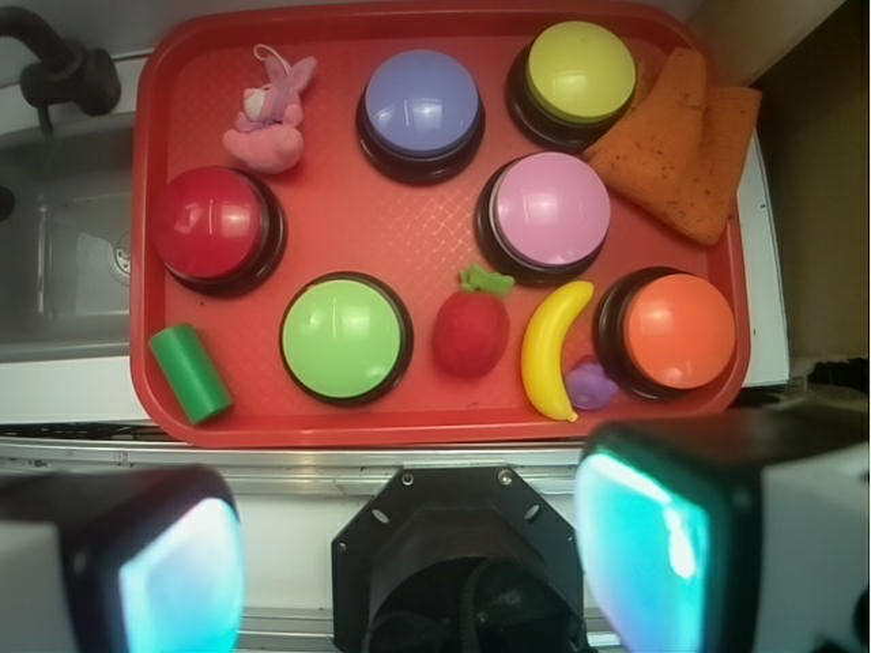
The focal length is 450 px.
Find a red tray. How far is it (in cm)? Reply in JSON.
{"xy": [408, 423], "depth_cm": 29.2}
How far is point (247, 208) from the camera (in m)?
0.28
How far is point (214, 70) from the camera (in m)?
0.31
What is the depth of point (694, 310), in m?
0.28
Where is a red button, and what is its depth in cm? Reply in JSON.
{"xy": [217, 229], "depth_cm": 27.6}
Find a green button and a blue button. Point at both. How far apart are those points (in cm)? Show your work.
Green button: pixel (343, 338), depth ≈ 27.2 cm
Blue button: pixel (423, 109), depth ≈ 27.5 cm
Offset in the image plane ≈ 15.0 cm
Depth offset = 27.5 − 27.2 = 0.3 cm
Total distance = √(offset in the image plane² + depth offset²) = √(15.0² + 0.3²) = 15.0 cm
